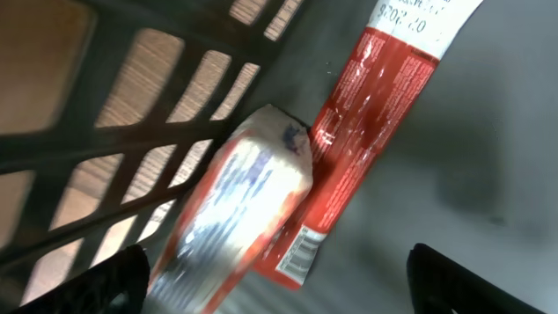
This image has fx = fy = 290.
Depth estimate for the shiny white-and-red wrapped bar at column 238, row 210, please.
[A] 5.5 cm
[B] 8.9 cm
B

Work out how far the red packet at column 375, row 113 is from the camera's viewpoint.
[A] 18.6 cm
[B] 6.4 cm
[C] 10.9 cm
C

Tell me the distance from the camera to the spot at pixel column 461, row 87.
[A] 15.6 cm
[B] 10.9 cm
B

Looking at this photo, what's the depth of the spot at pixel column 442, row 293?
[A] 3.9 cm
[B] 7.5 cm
B

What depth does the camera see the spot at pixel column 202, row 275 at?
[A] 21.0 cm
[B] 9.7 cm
B

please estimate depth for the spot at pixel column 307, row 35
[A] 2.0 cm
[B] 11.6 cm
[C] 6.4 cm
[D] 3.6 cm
B

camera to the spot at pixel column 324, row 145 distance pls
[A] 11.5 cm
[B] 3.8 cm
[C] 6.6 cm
A

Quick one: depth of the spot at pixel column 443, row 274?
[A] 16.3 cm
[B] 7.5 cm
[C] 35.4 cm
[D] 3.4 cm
B

